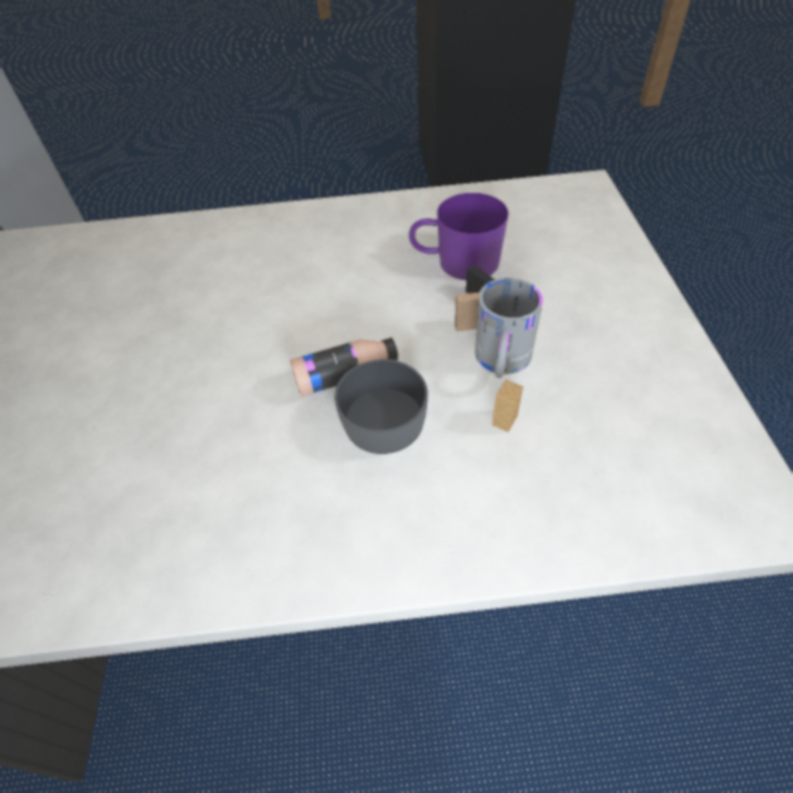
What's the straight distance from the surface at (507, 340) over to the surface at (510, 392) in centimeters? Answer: 6.2
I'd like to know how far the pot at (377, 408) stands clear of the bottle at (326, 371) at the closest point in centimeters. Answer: 0.9
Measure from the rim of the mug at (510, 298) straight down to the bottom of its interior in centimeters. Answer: 8.5
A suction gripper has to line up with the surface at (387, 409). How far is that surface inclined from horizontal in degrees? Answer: 0
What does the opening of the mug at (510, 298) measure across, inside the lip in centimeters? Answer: 6.5
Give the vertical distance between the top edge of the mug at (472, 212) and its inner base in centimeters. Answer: 7.9
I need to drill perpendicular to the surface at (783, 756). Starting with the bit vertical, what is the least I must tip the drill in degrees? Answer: 0
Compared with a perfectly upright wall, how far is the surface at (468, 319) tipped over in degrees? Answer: 0
